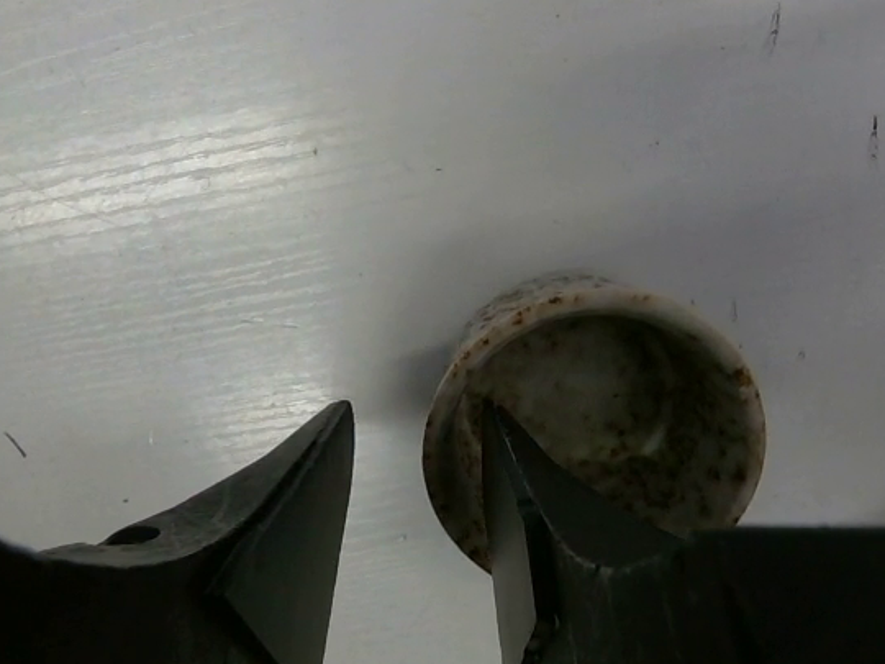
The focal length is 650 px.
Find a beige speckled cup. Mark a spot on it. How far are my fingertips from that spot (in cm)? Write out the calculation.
Where the fingertips would meet: pixel (414, 420), depth ≈ 14.9 cm
Beige speckled cup: pixel (623, 384), depth ≈ 16.6 cm
Forward = object depth − fingertip depth = 16.6 − 14.9 = 1.7 cm
Right of the fingertips ≈ 5.3 cm
Down from the fingertips ≈ -0.7 cm
Total distance = √(forward² + right² + down²) = √(1.7² + 5.3² + (-0.7)²) = 5.6 cm
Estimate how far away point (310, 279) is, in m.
0.165
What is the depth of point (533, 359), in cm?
16.3
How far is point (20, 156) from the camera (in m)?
0.157
